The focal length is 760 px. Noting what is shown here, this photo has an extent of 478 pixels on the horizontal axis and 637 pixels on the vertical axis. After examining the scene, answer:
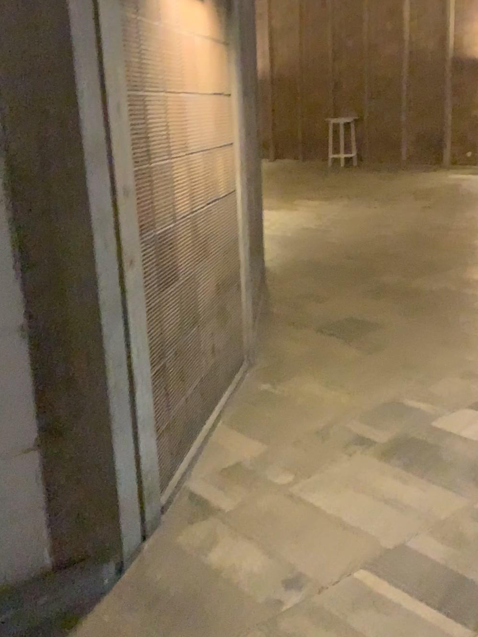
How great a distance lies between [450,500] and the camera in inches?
115

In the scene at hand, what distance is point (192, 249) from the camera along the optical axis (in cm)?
340

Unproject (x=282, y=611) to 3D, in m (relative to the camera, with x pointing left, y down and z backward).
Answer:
(-0.13, 0.89, -2.34)

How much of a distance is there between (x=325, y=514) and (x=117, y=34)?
185cm

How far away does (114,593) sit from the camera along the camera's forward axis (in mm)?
2470

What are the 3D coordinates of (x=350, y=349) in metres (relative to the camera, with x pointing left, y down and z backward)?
(-0.70, 0.20, -4.75)

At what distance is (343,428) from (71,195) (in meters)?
1.91

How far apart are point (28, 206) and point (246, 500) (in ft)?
4.71

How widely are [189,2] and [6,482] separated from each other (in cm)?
210

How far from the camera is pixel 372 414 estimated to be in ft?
12.4

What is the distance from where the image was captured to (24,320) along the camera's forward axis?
2390 mm

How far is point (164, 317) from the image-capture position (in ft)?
9.87

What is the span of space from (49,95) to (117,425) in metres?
1.05

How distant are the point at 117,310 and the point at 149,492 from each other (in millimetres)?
757

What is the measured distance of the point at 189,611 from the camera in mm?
2363

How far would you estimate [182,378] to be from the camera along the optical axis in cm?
325

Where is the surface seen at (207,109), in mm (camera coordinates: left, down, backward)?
(150, -993, -3608)

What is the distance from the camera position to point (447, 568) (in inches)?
98.5

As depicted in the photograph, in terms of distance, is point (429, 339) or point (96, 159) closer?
point (96, 159)
